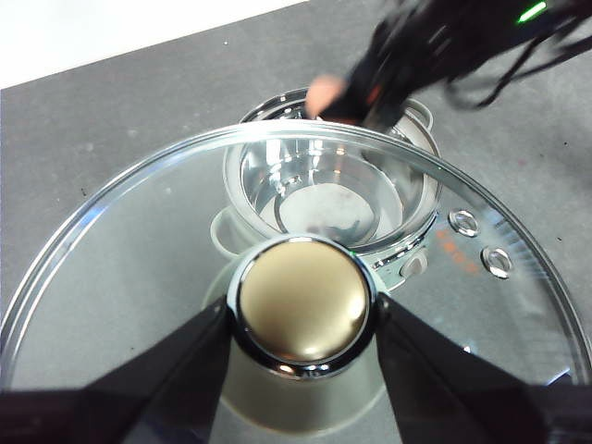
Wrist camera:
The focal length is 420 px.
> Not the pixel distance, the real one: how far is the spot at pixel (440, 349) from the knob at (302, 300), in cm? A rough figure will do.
4 centimetres
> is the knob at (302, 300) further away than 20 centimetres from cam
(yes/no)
no
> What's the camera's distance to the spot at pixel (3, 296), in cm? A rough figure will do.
50 centimetres
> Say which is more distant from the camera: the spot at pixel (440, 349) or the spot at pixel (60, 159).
the spot at pixel (60, 159)
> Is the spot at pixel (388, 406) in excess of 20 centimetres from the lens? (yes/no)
yes
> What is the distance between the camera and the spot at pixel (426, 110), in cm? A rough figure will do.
52 centimetres
